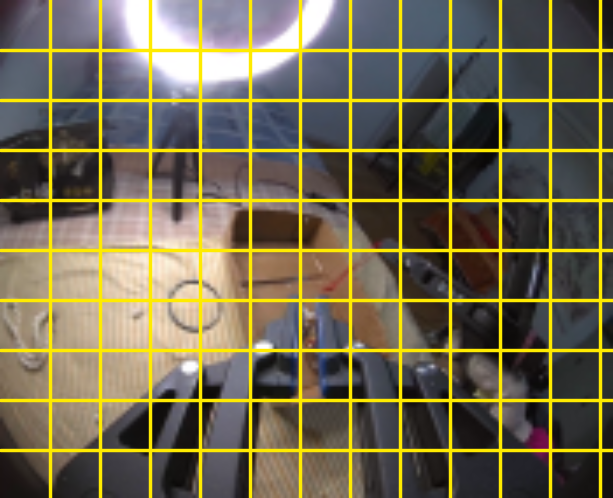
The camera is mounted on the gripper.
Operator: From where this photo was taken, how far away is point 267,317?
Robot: 301 millimetres.
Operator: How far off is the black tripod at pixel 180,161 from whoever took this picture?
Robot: 303 millimetres.
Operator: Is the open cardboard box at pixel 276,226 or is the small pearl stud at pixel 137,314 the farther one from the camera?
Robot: The open cardboard box.
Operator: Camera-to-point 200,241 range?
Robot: 331 millimetres.
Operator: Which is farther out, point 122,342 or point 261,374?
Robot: Point 122,342.
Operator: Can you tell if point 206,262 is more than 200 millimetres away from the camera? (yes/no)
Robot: Yes.
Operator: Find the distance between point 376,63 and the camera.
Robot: 1378 millimetres.
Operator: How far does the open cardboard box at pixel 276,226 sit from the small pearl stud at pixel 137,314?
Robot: 247 millimetres.
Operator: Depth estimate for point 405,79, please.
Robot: 1542 millimetres.
